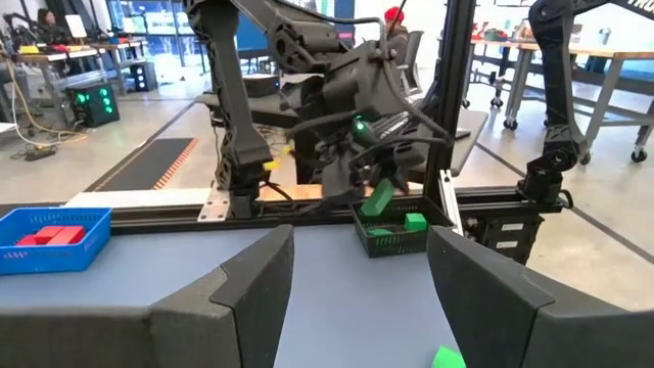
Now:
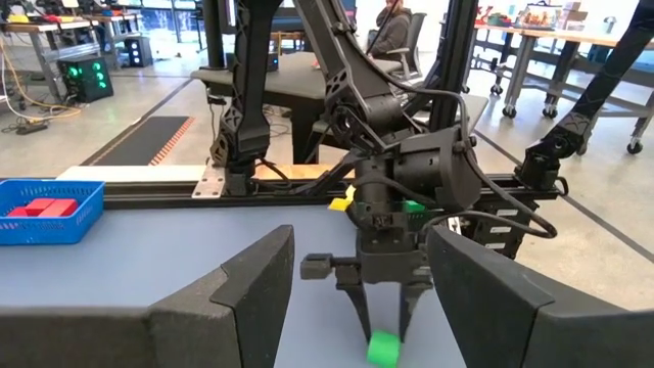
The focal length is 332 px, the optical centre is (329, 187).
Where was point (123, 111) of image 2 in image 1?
[129, 135]
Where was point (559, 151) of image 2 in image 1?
[560, 164]
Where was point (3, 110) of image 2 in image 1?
[12, 138]
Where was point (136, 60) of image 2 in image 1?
[141, 85]
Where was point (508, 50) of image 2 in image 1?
[506, 64]
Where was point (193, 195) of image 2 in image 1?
[199, 219]
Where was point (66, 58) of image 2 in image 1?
[74, 85]
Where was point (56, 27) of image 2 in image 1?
[65, 56]
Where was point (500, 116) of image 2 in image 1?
[501, 128]
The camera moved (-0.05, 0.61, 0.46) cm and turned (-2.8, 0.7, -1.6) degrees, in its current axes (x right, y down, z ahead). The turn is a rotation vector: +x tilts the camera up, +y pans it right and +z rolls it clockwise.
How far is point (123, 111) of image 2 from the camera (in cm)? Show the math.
Match in image 1: (129, 135)
Lens distortion: small
Without the rotation = (129, 135) rotated by (2.8, -0.7, 1.6) degrees = (123, 112)
Parallax in y = 112 - 111 = 1 px, too small to triangulate
Depth by eye ~ 361.2 cm
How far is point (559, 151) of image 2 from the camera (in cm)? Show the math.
Match in image 1: (560, 164)
Lens distortion: small
Without the rotation = (560, 164) rotated by (2.8, -0.7, 1.6) degrees = (556, 154)
Parallax in x = 556 - 559 = -3 px, too small to triangulate
Depth by eye ~ 59.6 cm
